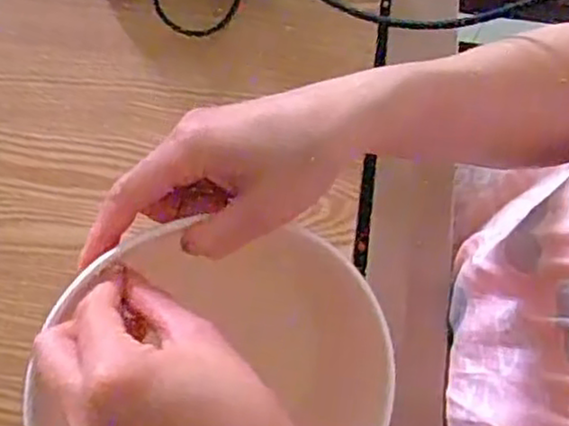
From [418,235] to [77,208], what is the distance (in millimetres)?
252

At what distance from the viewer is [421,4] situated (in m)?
0.556

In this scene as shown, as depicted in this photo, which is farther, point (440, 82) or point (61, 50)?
point (61, 50)

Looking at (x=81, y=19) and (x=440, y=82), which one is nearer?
(x=440, y=82)

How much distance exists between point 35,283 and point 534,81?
34.5cm

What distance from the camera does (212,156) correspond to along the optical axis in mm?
323

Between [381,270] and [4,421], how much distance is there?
0.273 m

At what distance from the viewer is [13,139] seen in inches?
20.61

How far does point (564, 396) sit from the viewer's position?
0.359 meters

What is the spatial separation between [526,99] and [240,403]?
0.216 metres

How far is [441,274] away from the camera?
0.553 meters

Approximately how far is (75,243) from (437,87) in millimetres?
277

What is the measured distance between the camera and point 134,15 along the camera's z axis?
20.71 inches

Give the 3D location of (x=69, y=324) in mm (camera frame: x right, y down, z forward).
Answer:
(-92, 47, 324)

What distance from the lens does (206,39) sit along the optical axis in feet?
1.719

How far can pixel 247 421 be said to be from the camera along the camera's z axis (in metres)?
0.298

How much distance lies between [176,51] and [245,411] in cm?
30.5

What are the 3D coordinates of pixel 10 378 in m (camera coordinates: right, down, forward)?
(-0.175, 0.105, 0.489)

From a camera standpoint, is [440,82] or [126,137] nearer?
[440,82]

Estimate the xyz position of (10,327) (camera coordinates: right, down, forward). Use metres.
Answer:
(-0.179, 0.073, 0.494)

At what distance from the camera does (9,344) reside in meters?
0.492
